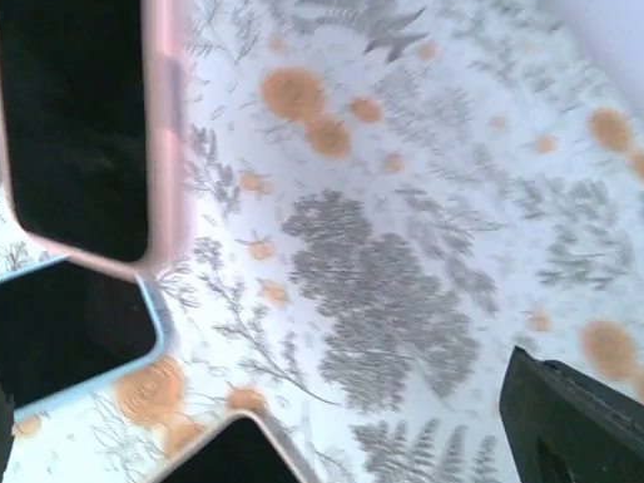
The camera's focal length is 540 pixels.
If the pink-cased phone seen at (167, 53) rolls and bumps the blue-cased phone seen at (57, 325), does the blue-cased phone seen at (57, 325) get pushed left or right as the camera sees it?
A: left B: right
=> A
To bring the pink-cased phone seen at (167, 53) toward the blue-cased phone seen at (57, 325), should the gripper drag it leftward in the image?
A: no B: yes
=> B
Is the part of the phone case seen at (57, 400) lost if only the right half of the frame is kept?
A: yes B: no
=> A
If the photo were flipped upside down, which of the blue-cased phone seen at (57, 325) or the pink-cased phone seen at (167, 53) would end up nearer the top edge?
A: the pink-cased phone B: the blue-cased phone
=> B
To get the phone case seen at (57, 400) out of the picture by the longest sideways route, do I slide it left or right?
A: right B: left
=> A
